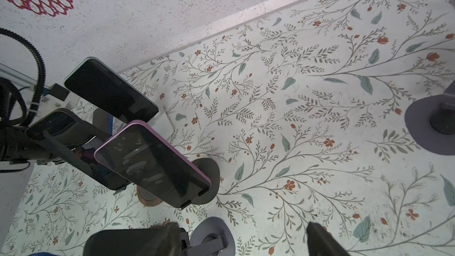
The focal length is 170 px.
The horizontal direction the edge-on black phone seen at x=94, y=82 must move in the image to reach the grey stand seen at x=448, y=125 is right.
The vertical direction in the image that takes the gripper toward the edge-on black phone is up.
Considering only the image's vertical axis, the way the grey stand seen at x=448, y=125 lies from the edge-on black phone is down.
